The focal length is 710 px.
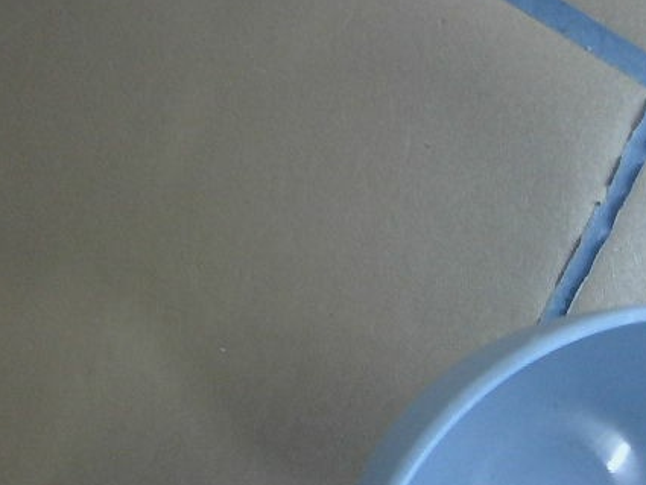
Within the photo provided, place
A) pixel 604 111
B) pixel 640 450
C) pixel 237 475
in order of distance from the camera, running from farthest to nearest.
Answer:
pixel 604 111
pixel 237 475
pixel 640 450

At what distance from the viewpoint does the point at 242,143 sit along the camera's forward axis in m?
0.212

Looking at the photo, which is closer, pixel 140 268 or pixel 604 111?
pixel 140 268

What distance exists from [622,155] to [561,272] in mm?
45

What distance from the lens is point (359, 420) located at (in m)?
0.232

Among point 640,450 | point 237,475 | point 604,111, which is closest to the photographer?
point 640,450

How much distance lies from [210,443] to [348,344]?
5.3 cm

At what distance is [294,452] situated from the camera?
22.7 cm

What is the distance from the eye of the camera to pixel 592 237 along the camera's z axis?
248 mm

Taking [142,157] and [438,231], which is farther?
[438,231]

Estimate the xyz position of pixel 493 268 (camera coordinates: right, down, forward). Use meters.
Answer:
(0.056, 0.009, 0.239)

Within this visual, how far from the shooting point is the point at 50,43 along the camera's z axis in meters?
0.194

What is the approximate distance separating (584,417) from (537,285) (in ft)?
0.185

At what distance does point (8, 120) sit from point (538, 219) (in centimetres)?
17.0

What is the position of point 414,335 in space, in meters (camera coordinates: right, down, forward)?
(0.030, 0.030, 0.233)

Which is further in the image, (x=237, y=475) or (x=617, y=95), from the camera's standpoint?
(x=617, y=95)

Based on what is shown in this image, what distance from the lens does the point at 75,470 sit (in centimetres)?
20.8

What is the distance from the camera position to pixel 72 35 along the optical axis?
195 mm

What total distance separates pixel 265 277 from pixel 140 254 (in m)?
0.039

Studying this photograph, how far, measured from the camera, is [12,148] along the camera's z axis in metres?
0.194

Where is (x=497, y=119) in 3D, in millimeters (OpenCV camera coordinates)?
(57, -40, 234)

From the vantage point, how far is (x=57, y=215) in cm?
19.9

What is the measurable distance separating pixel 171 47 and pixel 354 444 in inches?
5.40
